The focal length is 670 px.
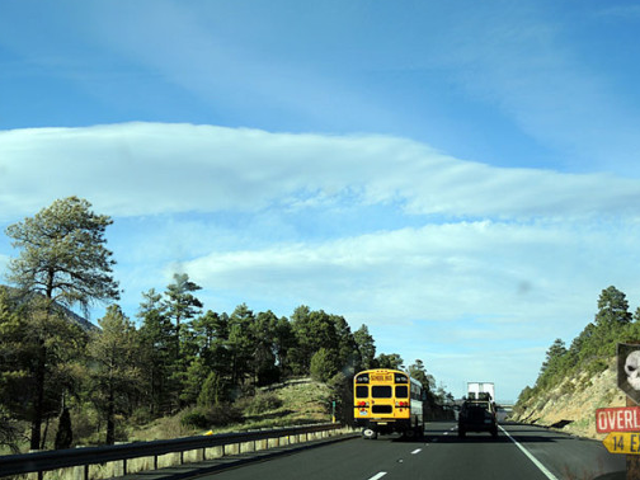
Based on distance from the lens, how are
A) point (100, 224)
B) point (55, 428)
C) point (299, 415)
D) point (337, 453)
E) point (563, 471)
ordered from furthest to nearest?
point (299, 415)
point (55, 428)
point (100, 224)
point (337, 453)
point (563, 471)

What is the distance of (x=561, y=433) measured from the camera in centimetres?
4454

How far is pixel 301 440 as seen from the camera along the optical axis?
3260 centimetres

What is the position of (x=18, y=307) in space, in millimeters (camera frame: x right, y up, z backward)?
(-18337, -4132, -39746)

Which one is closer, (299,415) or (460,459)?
(460,459)

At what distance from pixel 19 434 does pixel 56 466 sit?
121 feet

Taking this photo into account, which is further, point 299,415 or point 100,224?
point 299,415

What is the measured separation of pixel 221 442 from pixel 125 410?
3366 centimetres

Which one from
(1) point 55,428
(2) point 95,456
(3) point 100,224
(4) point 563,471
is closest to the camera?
(2) point 95,456

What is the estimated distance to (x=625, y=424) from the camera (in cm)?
533

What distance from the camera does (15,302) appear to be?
120 feet

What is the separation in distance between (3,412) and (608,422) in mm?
41932

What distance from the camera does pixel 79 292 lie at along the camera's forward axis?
1462 inches

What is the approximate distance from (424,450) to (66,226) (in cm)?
2491

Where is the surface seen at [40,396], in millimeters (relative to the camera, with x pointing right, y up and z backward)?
(-15413, -8635, -35986)

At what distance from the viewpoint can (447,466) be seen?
18022 millimetres

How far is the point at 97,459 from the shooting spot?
13878 mm

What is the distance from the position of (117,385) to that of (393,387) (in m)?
21.0

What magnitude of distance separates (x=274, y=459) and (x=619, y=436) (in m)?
16.6

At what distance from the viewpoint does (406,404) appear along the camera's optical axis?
3262 centimetres

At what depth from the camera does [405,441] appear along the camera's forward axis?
32971 mm

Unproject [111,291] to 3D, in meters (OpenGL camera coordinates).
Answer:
(-12.20, -3.00, -38.43)

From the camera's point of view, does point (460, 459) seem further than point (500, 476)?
Yes
